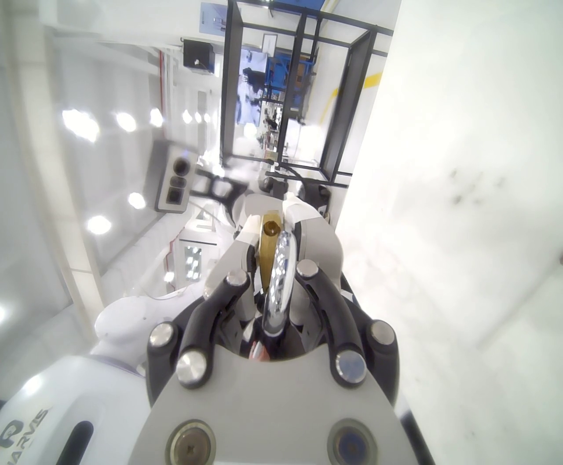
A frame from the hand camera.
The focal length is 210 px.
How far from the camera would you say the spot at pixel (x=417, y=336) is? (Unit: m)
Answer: It's 0.26 meters away.
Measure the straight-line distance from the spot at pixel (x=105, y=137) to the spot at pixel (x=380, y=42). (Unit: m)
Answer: Close to 4.50 meters.
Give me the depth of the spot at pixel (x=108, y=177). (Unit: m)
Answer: 3.96 meters, roughly.
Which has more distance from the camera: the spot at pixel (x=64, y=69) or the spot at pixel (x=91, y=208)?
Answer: The spot at pixel (x=91, y=208), by depth.
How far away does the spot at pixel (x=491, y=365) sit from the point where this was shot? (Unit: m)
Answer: It's about 0.16 meters away.
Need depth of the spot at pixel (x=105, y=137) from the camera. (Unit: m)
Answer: 3.75 meters.
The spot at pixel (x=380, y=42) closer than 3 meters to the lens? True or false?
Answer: True.
